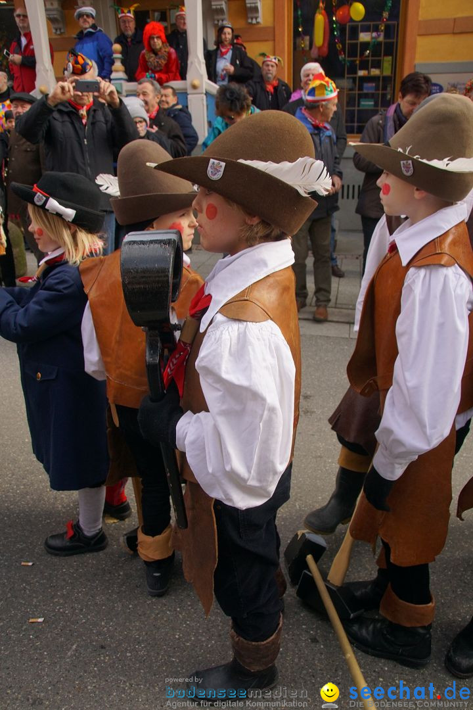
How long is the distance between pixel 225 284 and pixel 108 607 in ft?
4.95

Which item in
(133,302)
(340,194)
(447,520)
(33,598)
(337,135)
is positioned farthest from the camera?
(340,194)

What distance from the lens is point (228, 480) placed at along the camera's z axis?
55.7 inches

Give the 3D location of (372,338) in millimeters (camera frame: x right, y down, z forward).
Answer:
(494, -61, 2078)

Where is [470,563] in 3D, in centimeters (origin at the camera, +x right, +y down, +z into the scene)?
(102, 91, 251)

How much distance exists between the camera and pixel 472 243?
7.55ft

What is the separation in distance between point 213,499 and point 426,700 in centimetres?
105

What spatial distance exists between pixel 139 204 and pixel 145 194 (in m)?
0.04

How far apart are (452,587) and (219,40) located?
892cm

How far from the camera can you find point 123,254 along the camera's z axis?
4.62ft

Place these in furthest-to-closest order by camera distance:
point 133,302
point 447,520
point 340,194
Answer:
point 340,194
point 447,520
point 133,302

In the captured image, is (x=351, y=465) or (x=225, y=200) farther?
(x=351, y=465)

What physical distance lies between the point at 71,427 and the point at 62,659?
846 millimetres

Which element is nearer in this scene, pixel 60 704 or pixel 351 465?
pixel 60 704

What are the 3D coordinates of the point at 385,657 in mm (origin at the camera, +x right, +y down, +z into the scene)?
(535, 1082, 2053)

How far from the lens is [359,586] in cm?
231

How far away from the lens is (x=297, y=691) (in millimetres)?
1941

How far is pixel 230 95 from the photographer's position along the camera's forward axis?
5.11 meters

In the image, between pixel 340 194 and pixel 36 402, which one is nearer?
pixel 36 402

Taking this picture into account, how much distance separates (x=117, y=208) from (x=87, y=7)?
319 inches

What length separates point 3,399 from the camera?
407 centimetres

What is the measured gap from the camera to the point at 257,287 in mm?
1471

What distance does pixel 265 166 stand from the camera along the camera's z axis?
1.44 meters
